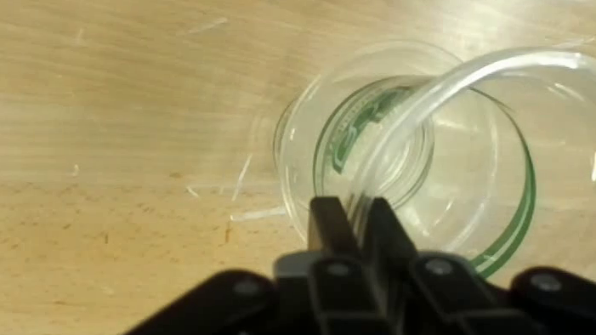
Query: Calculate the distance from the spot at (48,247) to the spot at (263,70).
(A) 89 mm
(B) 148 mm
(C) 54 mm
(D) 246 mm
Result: (B)
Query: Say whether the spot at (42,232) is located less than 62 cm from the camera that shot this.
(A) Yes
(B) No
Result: (A)
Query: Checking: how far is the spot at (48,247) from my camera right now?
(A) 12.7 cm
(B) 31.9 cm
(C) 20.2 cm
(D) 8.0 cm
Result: (B)
